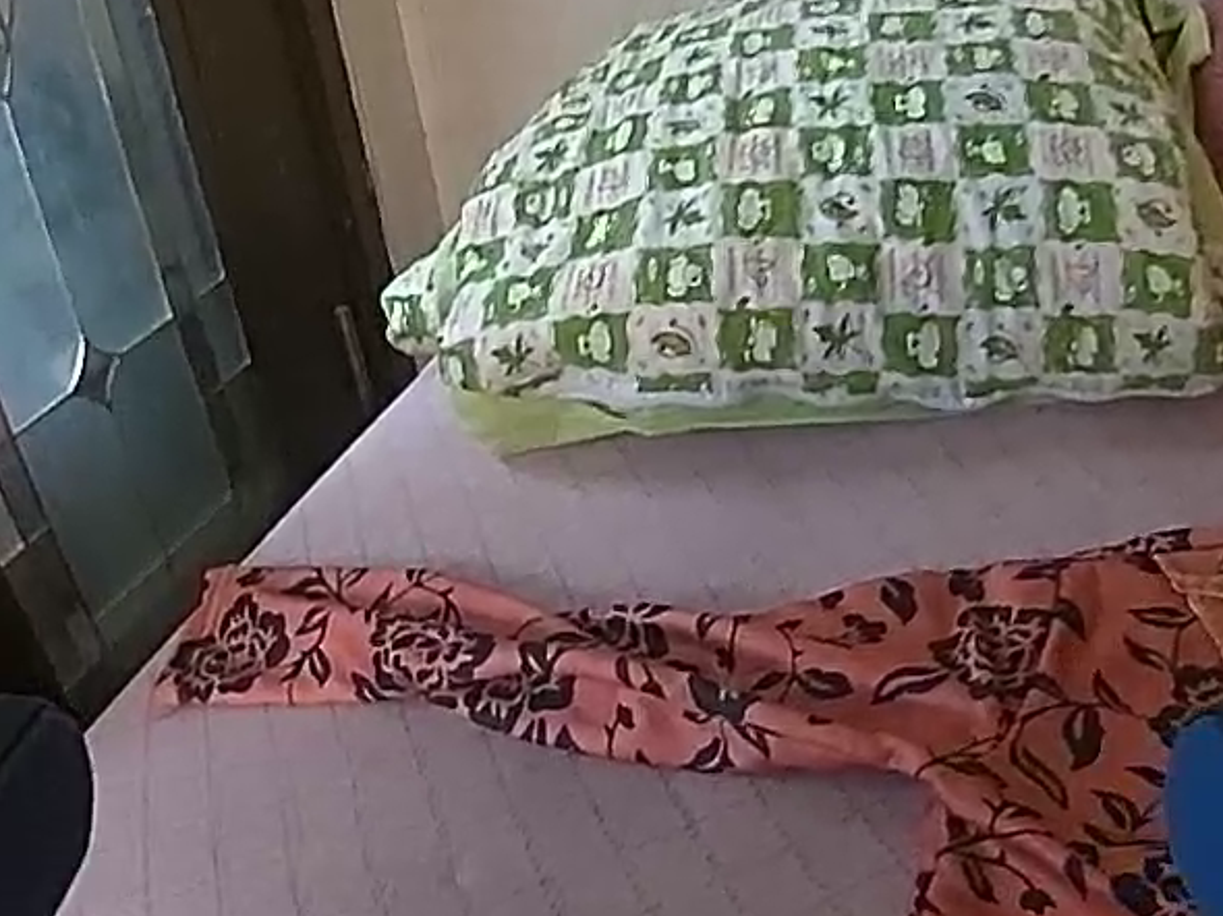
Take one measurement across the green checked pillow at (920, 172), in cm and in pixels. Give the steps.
Actual size ≈ 48.2 cm
Endpoints: (463, 210), (1198, 150)
Apparent size = sqrt((1198 - 463)^2 + (210 - 150)^2) = 737 px
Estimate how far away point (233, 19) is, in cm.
118.1
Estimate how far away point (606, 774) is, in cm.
56.2
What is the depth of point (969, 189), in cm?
73.7
